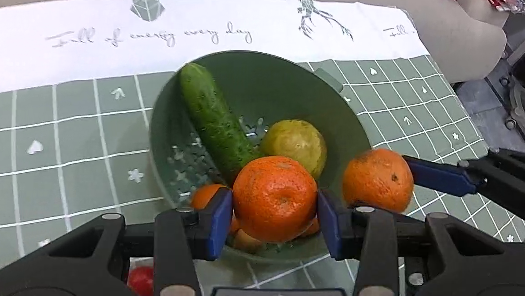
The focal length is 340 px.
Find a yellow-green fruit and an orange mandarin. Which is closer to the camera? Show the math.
Yellow-green fruit: at (295, 141), depth ≈ 30.2 cm
Orange mandarin: at (274, 198), depth ≈ 14.1 cm
Comparison: 14.1 < 30.2
Answer: orange mandarin
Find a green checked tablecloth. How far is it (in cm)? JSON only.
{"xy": [27, 148], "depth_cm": 25.1}
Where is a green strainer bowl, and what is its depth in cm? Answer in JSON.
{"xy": [290, 88], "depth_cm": 34.2}
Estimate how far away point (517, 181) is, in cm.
15.9
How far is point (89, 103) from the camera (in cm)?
30.6
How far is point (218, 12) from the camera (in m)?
0.467
